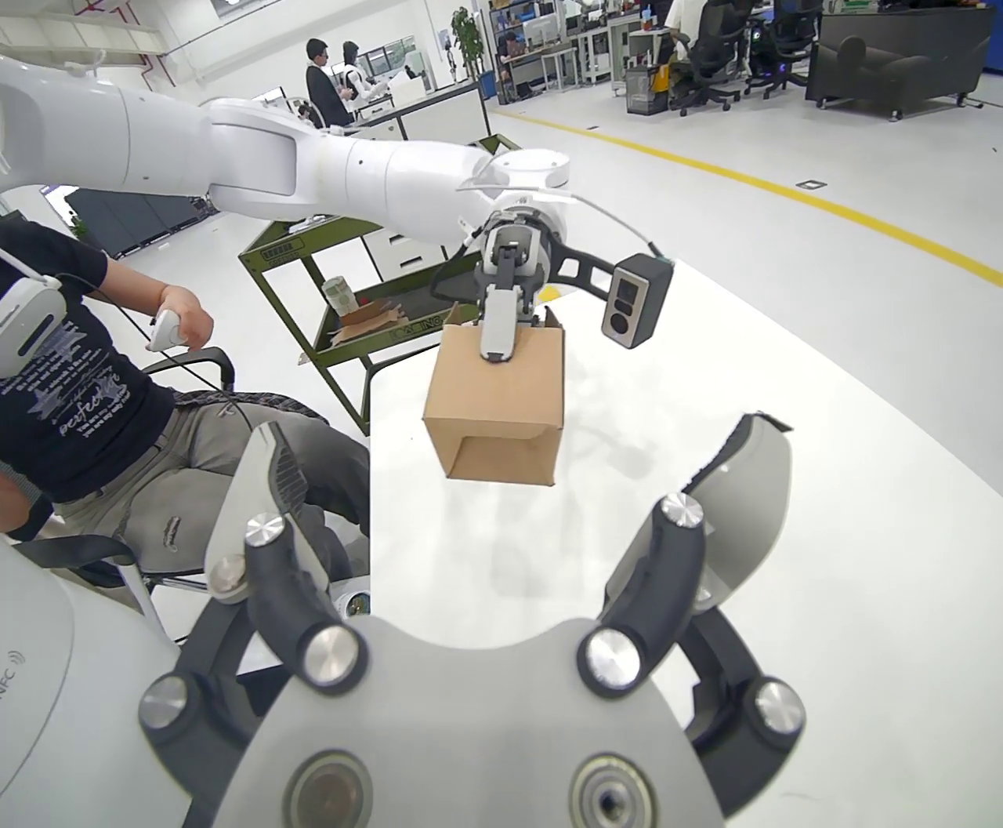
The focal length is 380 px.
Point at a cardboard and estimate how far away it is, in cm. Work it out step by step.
Pixel: (492, 421)
Edges: (428, 396), (563, 396)
Size in the image = 563 - 428 = 135 px
Real size ≈ 8.0 cm
Distance = focal length · real size / size in the image = 380 · 8.0 / 135 = 22.5 cm
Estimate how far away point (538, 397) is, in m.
0.22
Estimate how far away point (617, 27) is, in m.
3.49
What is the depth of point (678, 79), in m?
2.99
